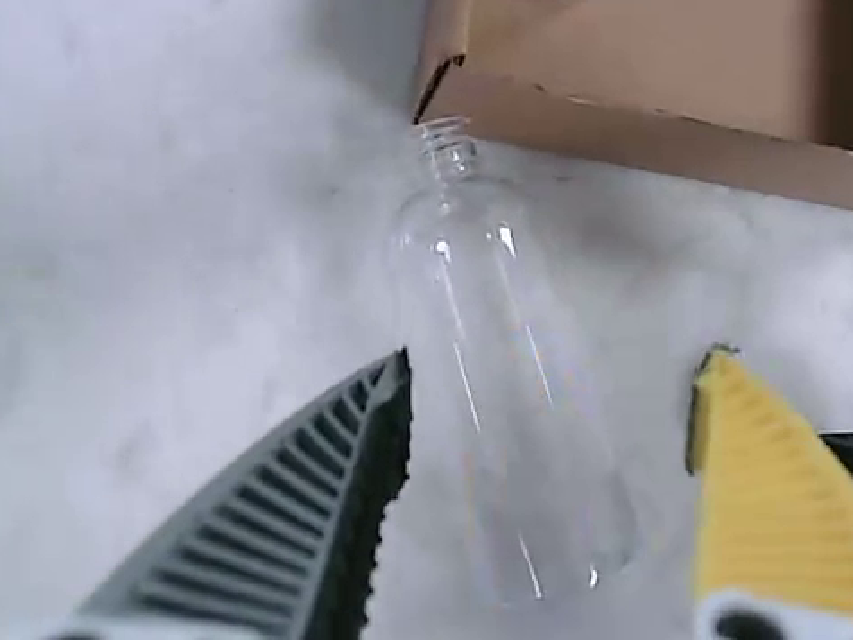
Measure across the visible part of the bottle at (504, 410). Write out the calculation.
Real span ≈ 12.9 cm
Edges: (417, 130), (562, 595)
Span in pixels = sqrt((562 - 417)^2 + (595 - 130)^2) = 487 px
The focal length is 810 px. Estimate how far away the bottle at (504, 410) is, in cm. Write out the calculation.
Distance from the camera = focal length * real span / span in pixels = 810 * 12.9 / 487 = 21.5 cm
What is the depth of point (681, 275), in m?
0.230
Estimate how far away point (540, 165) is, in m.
0.227
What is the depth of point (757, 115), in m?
0.244
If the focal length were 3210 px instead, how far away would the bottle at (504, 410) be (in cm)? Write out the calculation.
Distance from the camera = focal length * real span / span in pixels = 3210 * 12.9 / 487 = 85.0 cm
